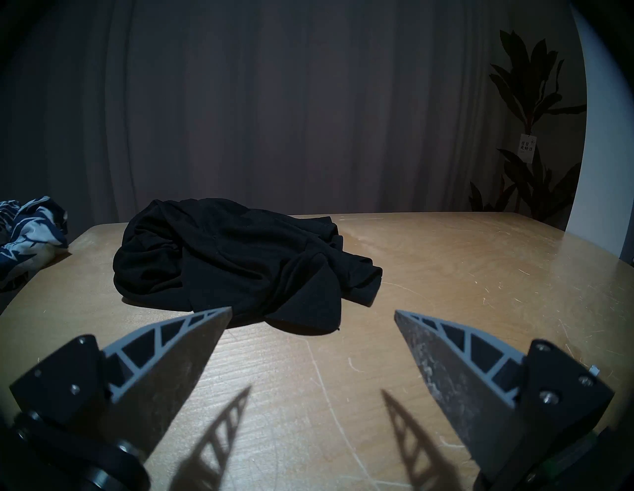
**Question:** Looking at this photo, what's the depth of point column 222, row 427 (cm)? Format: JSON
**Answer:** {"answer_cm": 12.3}

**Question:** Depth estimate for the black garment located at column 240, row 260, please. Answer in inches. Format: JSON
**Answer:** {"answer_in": 8.4}

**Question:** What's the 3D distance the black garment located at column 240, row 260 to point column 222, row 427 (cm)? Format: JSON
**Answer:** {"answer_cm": 12.9}

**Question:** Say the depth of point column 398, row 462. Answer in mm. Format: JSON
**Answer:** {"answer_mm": 109}

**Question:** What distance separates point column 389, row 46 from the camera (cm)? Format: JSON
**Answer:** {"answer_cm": 88.7}

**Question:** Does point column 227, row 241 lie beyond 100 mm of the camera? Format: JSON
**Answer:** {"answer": true}

